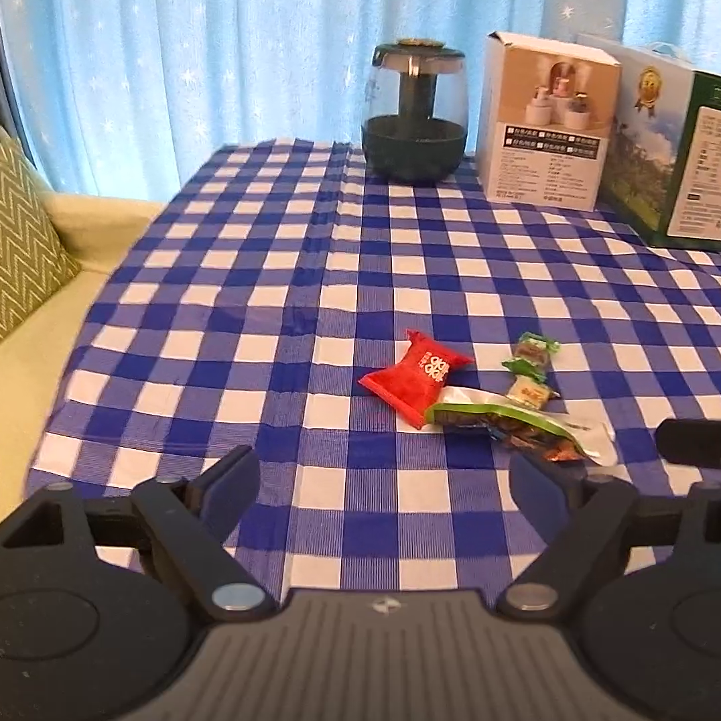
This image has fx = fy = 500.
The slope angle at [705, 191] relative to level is 89 deg.
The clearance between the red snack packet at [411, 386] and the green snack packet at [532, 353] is 2.8 centimetres.
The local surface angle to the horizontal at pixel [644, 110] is 88 deg.
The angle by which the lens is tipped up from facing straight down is 46 deg.
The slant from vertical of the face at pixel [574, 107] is 2 deg.
